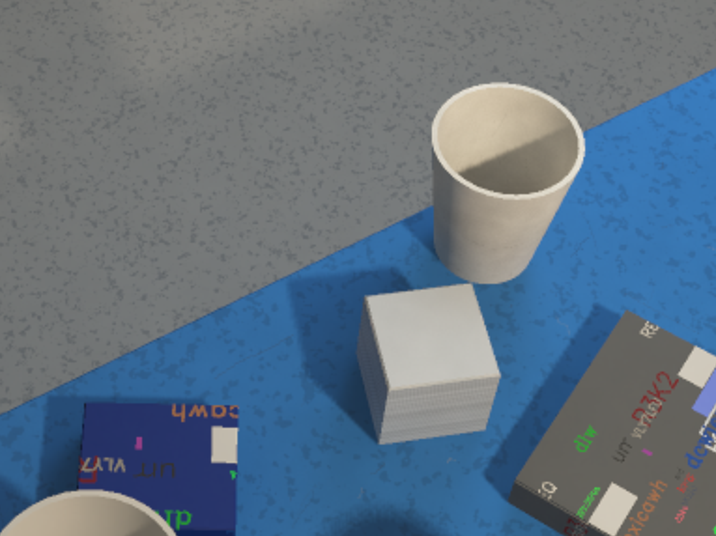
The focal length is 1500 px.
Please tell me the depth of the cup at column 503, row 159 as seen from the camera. That's 85.4 centimeters.
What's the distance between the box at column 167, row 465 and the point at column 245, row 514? Around 4.9 centimeters.
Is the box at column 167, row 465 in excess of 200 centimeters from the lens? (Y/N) N
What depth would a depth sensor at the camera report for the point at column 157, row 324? Estimated at 154.2 centimeters.
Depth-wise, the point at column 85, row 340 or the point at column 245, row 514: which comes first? The point at column 245, row 514 is closest.
